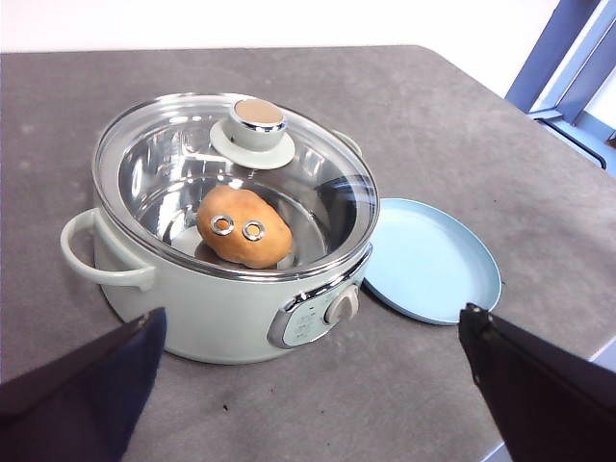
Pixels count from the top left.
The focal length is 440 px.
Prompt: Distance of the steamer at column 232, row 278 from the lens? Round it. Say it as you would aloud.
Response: thirty centimetres

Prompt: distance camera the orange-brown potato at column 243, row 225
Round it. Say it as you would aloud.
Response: thirty-seven centimetres

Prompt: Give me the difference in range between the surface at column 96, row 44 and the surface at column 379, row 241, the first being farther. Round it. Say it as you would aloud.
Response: sixteen centimetres

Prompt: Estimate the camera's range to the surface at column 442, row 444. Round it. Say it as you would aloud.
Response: forty centimetres

